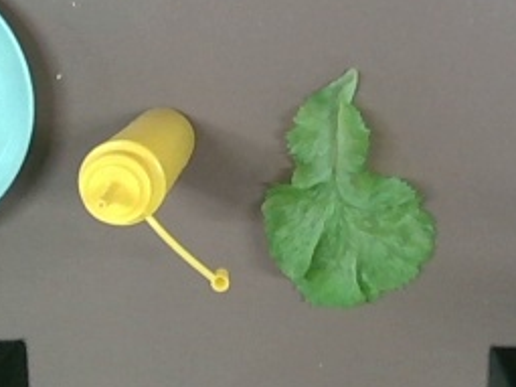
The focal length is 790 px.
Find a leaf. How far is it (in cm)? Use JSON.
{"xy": [349, 227], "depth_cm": 56.0}
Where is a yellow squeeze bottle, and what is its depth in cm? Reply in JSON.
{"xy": [134, 167], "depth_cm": 41.8}
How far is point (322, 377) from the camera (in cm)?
58.6
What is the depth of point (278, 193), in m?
0.560
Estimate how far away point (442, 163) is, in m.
0.566
